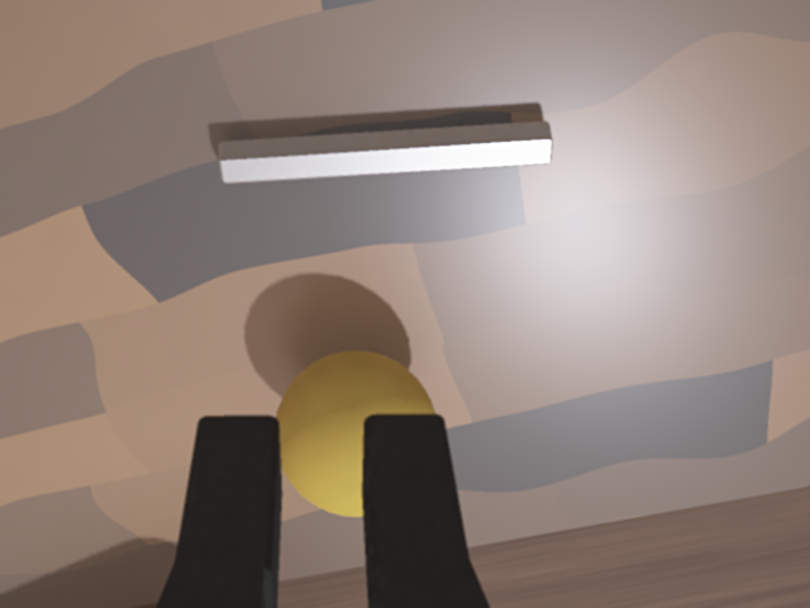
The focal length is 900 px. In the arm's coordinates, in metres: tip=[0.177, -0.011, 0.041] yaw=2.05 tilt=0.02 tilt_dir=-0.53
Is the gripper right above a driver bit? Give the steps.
Driver bit: pixel (386, 152)
Where the gripper would land: (329, 73)
Offset right in the picture ≈ 0.012 m
Offset up in the picture ≈ -0.013 m
Picture right, in the arm's axes = (cos(yaw), sin(yaw)) = (cos(2.05), sin(2.05)) = (-0.461, 0.887)
Picture up, in the arm's axes = (-sin(yaw), cos(yaw)) = (-0.887, -0.461)
Move = offset right × picture right + offset up × picture up = 0.012 × (-0.461, 0.887) + (-0.013) × (-0.887, -0.461) = (0.006, 0.017) m
New position = tip + move = (0.177, -0.011) + (0.006, 0.017) = (0.183, 0.006) m
Distance to move = √(0.006² + 0.017²) = 0.018 m
Lined up (within 0.02 m)? 0.018 < 0.02, so yes
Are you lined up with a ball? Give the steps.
Ball: pixel (336, 423)
Where the gripper would land: (329, 73)
Offset right in the picture ≈ 0.002 m
Offset up in the picture ≈ -0.068 m
Picture right, in the arm's axes = (cos(yaw), sin(yaw)) = (cos(2.05), sin(2.05)) = (-0.461, 0.887)
Picture up, in the arm's axes = (-sin(yaw), cos(yaw)) = (-0.887, -0.461)
Move = offset right × picture right + offset up × picture up = 0.002 × (-0.461, 0.887) + (-0.068) × (-0.887, -0.461) = (0.059, 0.033) m
New position = tip + move = (0.177, -0.011) + (0.059, 0.033) = (0.236, 0.022) m
Distance to move = √(0.059² + 0.033²) = 0.068 m
Lined up (within 0.02 m)? 0.068 ≥ 0.02, so no
